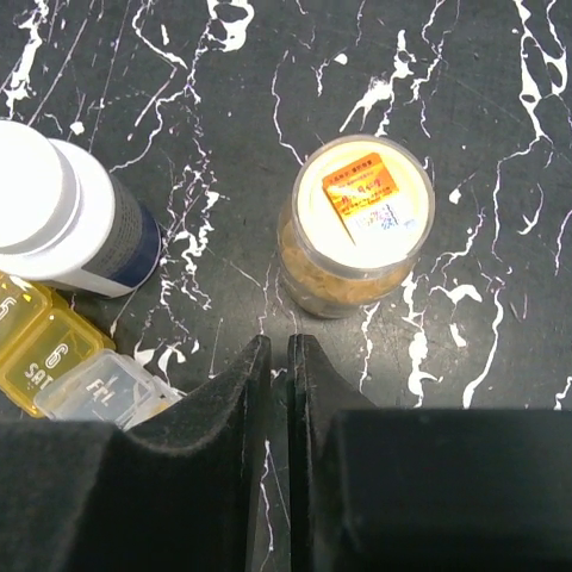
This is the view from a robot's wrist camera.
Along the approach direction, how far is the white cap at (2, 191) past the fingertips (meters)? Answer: 0.028 meters
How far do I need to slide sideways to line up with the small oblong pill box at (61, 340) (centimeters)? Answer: left 9.2 centimeters
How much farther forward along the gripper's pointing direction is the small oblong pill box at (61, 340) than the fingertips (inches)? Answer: 1.0 inches
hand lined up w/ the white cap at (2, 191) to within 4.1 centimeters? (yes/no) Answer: no
